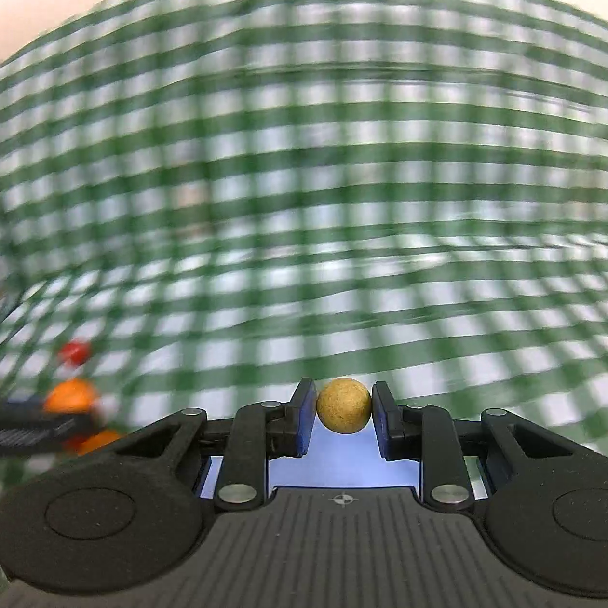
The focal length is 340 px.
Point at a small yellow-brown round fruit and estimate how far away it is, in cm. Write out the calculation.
Pixel: (343, 406)
Edge pixels: (344, 377), (344, 434)
Size in the image = 434 - 377 = 57 px
Actual size ≈ 2.4 cm
Distance = focal length × actual size / size in the image = 340 × 2.4 / 57 = 14.3 cm
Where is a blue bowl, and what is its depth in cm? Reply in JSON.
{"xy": [342, 468], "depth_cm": 22.0}
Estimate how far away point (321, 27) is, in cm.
28.8
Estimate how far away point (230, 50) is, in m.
0.286
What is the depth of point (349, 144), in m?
0.362
